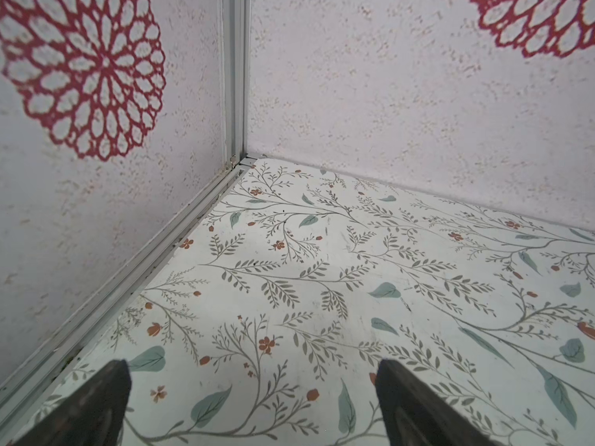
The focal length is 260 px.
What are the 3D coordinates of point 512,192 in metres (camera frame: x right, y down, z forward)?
(0.314, -0.042, 0.455)

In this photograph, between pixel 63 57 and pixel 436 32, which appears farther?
pixel 436 32

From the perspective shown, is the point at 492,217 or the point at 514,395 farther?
the point at 492,217

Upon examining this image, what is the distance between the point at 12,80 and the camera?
157 mm

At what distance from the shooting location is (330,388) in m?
0.203

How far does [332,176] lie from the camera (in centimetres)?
44.4

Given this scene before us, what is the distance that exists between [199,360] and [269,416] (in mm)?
65

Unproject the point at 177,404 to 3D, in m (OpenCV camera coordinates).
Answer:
(-0.084, 0.120, 0.174)

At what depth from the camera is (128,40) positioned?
0.793 feet

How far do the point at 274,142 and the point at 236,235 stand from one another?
0.252 m

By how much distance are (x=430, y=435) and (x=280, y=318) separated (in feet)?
0.569

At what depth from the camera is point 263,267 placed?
0.279 m

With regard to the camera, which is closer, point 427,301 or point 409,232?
point 427,301

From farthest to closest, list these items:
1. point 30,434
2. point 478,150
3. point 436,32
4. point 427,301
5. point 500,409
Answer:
point 478,150 > point 436,32 > point 427,301 > point 500,409 > point 30,434

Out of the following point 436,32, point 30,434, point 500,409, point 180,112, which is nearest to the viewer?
point 30,434

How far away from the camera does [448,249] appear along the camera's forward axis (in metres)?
0.344

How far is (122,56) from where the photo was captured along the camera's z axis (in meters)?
0.239

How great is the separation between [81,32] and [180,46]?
0.451ft

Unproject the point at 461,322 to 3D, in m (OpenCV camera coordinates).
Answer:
(0.146, 0.085, 0.269)

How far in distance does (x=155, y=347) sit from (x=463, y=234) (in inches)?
14.54

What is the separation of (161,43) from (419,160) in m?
0.403

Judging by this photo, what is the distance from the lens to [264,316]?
0.237 m

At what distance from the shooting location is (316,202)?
0.382 meters
